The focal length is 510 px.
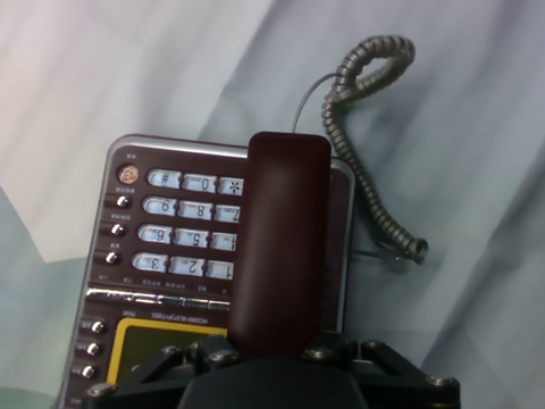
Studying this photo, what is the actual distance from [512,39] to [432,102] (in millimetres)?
72

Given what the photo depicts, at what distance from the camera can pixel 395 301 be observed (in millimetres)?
359

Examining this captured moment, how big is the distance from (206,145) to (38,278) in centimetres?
15.5

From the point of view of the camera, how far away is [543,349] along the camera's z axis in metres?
0.36

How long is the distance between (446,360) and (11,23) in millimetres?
389

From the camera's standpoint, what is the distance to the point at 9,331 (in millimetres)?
369

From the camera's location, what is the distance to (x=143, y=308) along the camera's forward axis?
0.32 metres

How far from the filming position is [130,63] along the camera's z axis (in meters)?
0.37

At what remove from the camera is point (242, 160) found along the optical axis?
33.6 centimetres

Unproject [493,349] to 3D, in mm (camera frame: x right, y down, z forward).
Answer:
(154, 101, 359)

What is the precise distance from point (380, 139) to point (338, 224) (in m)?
0.07

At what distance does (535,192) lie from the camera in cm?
35.7

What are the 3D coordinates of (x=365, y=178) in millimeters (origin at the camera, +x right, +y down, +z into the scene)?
(64, -18, 351)

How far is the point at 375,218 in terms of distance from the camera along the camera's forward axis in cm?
34.7

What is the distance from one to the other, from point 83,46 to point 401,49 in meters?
0.22

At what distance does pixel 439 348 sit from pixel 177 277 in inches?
7.39

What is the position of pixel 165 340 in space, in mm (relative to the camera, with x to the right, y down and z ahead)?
(-65, 82, 312)

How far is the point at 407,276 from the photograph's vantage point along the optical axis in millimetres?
359
